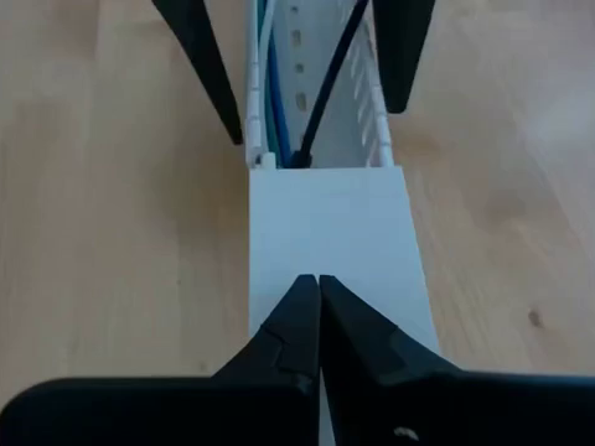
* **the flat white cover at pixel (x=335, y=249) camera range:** 12.6 centimetres
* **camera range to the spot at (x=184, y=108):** 21.1 centimetres
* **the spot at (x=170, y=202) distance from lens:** 18.6 centimetres
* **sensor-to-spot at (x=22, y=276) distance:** 16.6 centimetres
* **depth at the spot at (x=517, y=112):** 22.7 centimetres
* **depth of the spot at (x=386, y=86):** 17.9 centimetres
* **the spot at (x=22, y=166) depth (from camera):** 19.1 centimetres
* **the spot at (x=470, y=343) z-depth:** 16.5 centimetres
